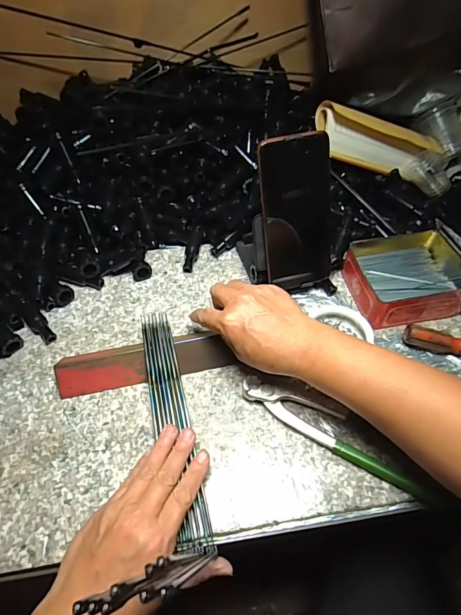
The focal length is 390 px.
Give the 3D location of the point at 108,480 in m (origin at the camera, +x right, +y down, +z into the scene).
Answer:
(-0.111, 0.157, 0.358)

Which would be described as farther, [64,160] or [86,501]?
[64,160]

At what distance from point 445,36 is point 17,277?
697mm

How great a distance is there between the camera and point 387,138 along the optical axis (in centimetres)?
58.3

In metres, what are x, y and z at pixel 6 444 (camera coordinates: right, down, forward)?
(-0.216, 0.132, 0.380)

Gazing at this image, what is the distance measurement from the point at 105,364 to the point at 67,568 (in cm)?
17.9

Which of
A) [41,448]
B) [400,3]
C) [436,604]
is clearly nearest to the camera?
[41,448]

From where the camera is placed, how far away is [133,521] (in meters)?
0.301

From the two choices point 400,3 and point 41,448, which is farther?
point 400,3

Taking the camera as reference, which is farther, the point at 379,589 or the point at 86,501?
the point at 379,589

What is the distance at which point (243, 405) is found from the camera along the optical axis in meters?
0.401

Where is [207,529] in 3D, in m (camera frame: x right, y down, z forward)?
(-0.019, 0.186, 0.331)

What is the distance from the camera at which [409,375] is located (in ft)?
0.999

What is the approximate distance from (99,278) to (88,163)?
167mm

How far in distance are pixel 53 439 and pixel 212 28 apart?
0.575m

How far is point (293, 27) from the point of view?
577mm

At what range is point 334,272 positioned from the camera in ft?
1.686

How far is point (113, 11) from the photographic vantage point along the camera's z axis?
53.9 cm

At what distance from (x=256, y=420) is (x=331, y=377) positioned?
0.328ft

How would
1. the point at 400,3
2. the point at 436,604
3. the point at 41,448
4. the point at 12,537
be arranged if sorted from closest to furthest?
1. the point at 12,537
2. the point at 41,448
3. the point at 436,604
4. the point at 400,3

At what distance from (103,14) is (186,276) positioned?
0.384m

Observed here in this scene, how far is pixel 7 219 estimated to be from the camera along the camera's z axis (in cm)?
51.2

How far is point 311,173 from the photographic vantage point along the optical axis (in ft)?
1.361
